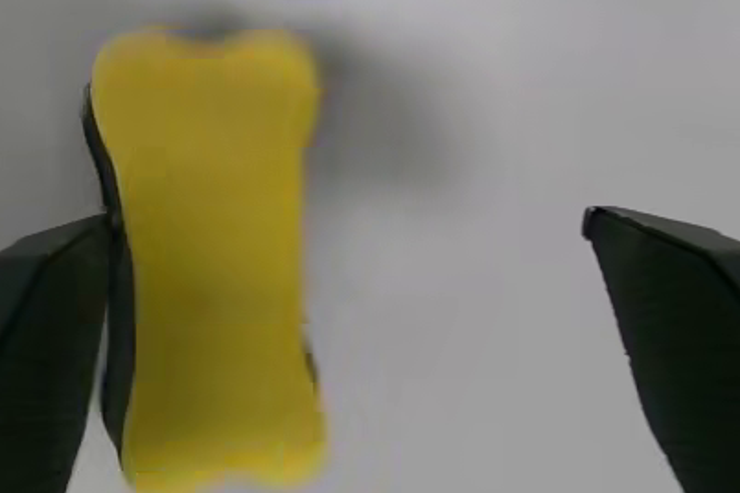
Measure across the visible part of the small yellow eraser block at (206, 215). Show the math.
Physical span ≈ 6.9 cm
Endpoints: (204, 40), (211, 487)
Span in pixels = √((211 − 204)² + (487 − 40)²) = 447 px
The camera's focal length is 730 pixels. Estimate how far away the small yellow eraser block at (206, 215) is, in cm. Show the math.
Distance = focal length × physical span ÷ span in pixels = 730 × 6.9 ÷ 447 = 11.3 cm
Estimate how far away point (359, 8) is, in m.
0.13
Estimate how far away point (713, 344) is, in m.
0.07
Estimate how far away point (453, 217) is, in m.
0.14
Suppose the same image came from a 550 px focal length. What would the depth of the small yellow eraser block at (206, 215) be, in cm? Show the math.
Distance = focal length × physical span ÷ span in pixels = 550 × 6.9 ÷ 447 = 8.5 cm
